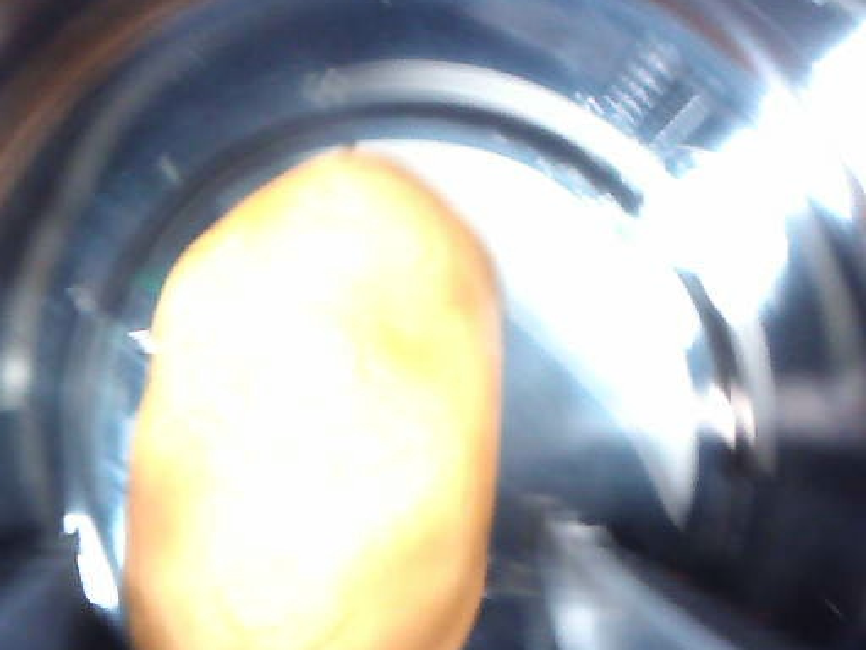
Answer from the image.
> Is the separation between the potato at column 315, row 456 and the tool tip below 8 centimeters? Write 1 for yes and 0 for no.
1
